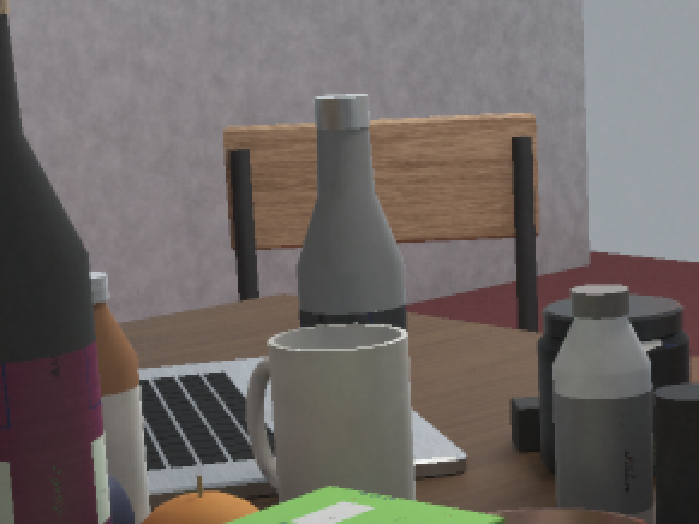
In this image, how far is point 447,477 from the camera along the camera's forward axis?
3.519 feet

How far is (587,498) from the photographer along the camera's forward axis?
92.4 centimetres

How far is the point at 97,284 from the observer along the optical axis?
37.18 inches

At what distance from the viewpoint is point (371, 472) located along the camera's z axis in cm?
91.2

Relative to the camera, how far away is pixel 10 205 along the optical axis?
0.719 metres

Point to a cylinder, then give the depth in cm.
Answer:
(692, 472), 87.6 cm
